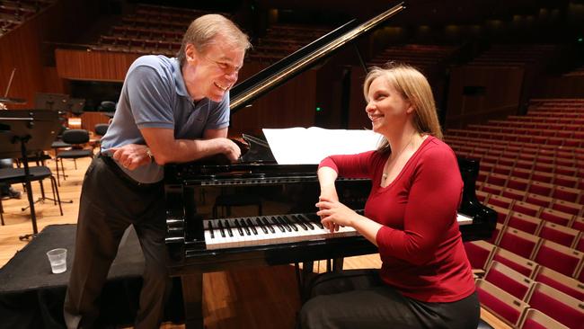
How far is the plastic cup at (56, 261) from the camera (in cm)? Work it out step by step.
Edge pixels: (56, 248), (56, 273)
Physical span: about 15.4 cm
Span in the image = 273 - 248 = 25 px
Focal length: about 330 px
Distance = focal length * physical span / span in the image = 330 * 15.4 / 25 = 203.3 cm
